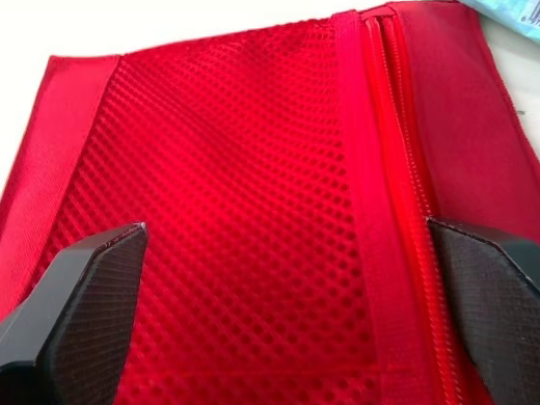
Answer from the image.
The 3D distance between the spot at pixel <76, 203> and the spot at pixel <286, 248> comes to 76 millimetres.
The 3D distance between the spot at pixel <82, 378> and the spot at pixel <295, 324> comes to 49 millimetres.
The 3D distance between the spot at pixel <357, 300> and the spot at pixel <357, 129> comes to 50 millimetres.
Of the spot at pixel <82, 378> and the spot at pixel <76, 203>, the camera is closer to the spot at pixel <82, 378>.
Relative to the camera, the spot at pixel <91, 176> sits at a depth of 140 millimetres.
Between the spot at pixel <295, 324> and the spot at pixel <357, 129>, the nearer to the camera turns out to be the spot at pixel <295, 324>.
